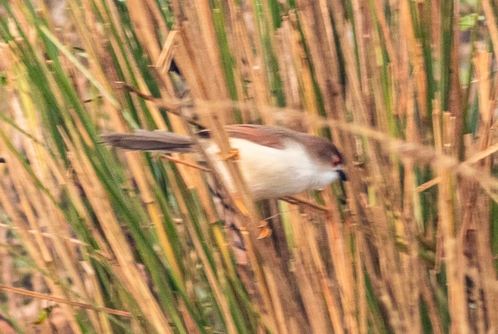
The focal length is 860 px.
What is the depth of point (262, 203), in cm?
59.0
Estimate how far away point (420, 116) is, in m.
0.547
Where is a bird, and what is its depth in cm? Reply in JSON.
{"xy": [255, 156], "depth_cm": 61.5}
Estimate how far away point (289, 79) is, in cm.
54.7
